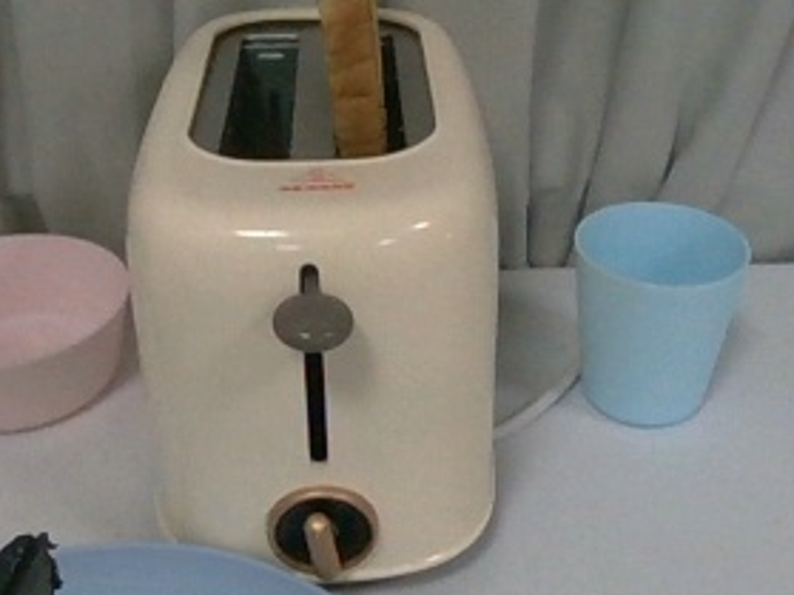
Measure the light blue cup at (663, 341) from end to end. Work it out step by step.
Actual size: about 10.3 cm
Edge pixels: (663, 203), (663, 422)
Size in pixels = 422 - 203 = 219 px
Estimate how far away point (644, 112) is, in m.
0.571
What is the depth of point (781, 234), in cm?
63.3
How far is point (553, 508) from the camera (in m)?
0.480
